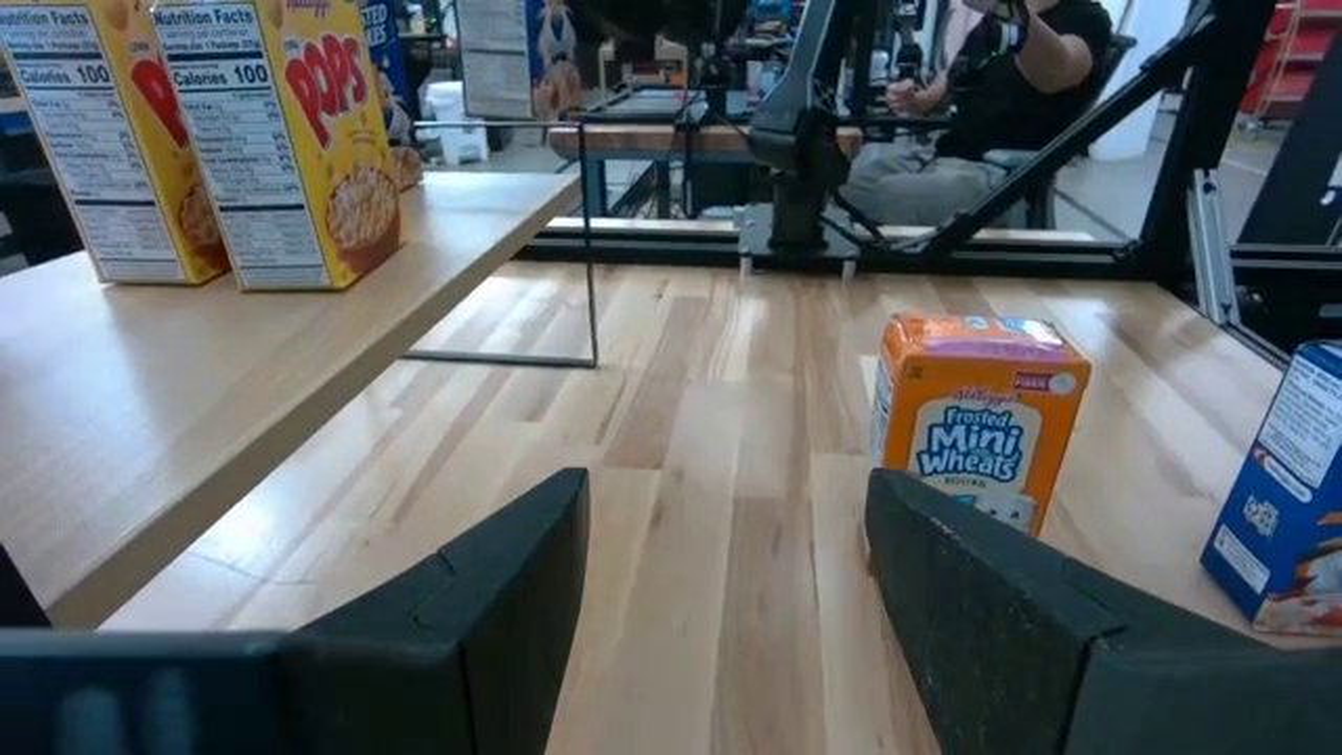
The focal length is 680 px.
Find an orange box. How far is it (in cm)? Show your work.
Location: (980, 378)
Opposite edges: (877, 378), (1067, 438)
Size in the image = √((1067 - 877)² + (438 - 378)²) = 199 px
Real size ≈ 8.1 cm
Distance from the camera = focal length · real size / size in the image = 680 · 8.1 / 199 = 27.7 cm
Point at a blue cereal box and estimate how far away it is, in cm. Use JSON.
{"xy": [1273, 546], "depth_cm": 28.6}
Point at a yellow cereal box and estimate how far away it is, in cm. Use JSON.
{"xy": [267, 55], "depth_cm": 22.5}
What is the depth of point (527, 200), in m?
0.41
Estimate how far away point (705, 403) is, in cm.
48.6
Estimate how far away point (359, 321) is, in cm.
24.6
